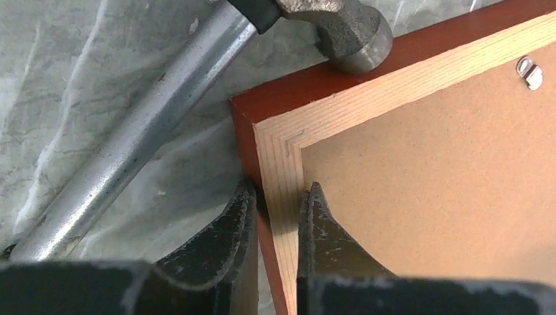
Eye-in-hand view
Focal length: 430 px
Which is closer to where the photo was taken from, the hammer at 182,96 or the small metal turn clip at 532,75? Reply in plain English.
I'd say the hammer.
how far is it the small metal turn clip at 532,75 to the point at 343,5
Reply in plain English.
I get 12.1 centimetres.
Please tell me whether the point at 555,240 or the point at 276,120 is farther from the camera. Reply in plain English.
The point at 555,240 is the farther one.
Give an estimate of the distance between the hammer at 182,96 and the point at 482,204. Reply in plain English.
That's roughly 17.9 centimetres.
Taking depth into account, what's the distance between the point at 276,120 and the point at 555,240? Reply in plain English.
They're about 29.4 centimetres apart.
closer to camera: the point at 343,5 or the point at 482,204? Reply in plain English.
The nearer one is the point at 343,5.
